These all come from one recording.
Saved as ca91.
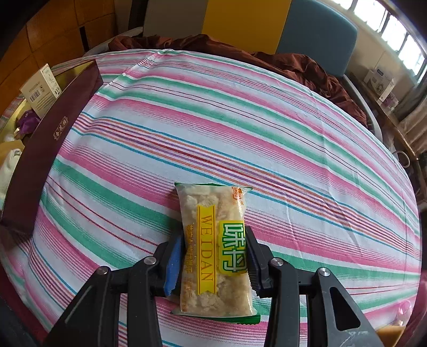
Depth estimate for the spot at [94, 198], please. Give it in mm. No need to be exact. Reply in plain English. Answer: 122mm, roughly.
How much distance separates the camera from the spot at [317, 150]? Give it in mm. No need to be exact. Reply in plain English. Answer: Somewhere near 185mm.
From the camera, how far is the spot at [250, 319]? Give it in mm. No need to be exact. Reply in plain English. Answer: It's roughly 83mm from the lens.
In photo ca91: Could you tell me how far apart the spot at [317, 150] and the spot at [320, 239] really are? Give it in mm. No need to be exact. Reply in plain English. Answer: I'd say 119mm.
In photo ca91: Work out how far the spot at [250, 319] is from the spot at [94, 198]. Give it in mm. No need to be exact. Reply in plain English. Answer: ~160mm
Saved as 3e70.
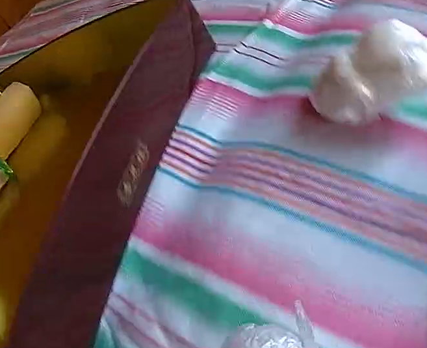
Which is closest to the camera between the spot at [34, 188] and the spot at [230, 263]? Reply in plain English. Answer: The spot at [230, 263] is the nearer one.
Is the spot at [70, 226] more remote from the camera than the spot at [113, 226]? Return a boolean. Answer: False
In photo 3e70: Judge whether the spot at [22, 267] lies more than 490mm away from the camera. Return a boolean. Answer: False
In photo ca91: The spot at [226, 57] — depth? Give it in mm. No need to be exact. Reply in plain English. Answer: Somewhere near 275mm.
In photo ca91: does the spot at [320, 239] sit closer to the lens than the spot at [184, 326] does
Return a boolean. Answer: False
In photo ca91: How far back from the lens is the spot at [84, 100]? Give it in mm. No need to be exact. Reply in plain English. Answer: About 165mm from the camera.
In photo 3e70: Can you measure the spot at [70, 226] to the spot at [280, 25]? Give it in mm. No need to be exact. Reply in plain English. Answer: It comes to 203mm.
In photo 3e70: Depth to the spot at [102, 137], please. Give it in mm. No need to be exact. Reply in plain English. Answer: 190mm.
